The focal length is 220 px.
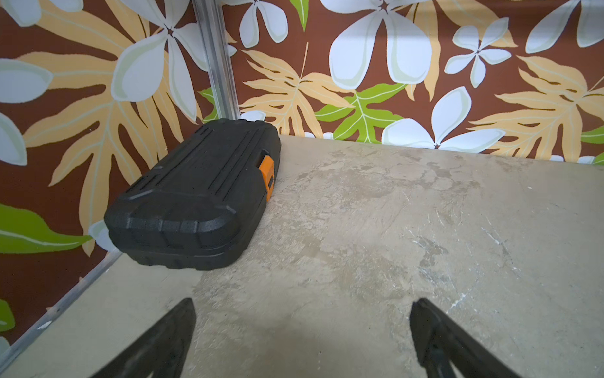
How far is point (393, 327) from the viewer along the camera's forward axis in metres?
0.195

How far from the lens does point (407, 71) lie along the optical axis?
413 millimetres

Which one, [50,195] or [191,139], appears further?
[191,139]

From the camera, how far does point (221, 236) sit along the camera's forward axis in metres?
0.214

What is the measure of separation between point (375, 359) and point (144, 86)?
429 millimetres

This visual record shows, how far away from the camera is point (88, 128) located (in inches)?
10.50

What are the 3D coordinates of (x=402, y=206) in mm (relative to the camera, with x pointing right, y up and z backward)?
(144, -23, -314)

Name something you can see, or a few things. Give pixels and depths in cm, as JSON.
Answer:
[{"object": "black case", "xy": [196, 197], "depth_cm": 23.1}]

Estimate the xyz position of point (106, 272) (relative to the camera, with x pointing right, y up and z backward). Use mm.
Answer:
(-214, -85, -244)

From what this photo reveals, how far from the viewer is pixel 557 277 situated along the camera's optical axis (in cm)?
22.6

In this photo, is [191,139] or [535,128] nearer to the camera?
[191,139]

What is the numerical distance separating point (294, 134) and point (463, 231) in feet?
1.275

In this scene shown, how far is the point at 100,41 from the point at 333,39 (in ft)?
1.146

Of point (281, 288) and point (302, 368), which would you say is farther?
point (281, 288)

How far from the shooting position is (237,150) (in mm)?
304

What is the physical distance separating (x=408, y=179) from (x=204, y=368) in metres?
0.349

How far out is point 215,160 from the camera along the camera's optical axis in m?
0.284

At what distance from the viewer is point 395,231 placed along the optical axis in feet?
0.915
